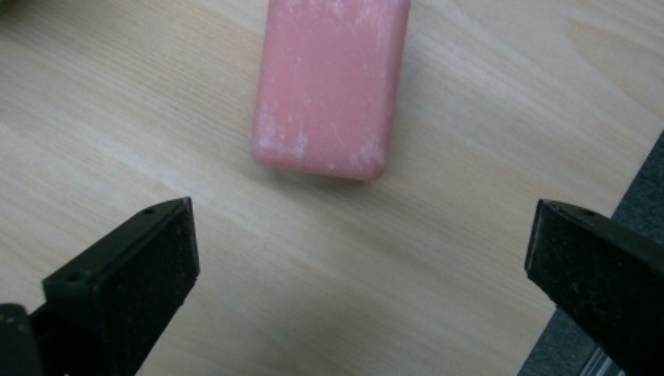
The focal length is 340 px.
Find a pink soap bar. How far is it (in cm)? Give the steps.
Position in the image: (332, 49)
Endpoints: (263, 72), (394, 91)
Span in the image = sqrt((394 - 263)**2 + (91 - 72)**2) = 132 px
Actual span ~ 4.9 cm
Depth = focal length * actual span / span in the image = 340 * 4.9 / 132 = 12.6 cm
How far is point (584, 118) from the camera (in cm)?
15.2
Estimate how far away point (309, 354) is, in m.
0.166
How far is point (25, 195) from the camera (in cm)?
16.7
